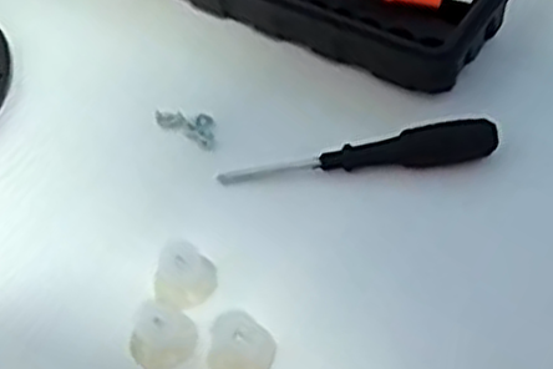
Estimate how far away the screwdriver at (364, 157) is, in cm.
38.8
